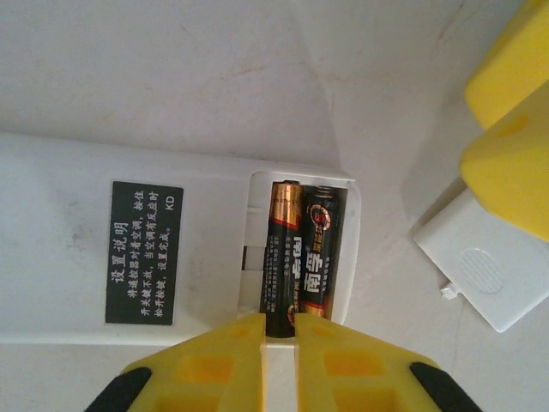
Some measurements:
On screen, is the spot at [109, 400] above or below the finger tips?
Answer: Below.
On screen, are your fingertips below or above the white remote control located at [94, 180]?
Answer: Below.
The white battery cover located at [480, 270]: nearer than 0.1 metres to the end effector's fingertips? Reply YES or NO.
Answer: YES.
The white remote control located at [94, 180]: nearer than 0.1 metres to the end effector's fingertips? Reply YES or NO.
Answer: YES.
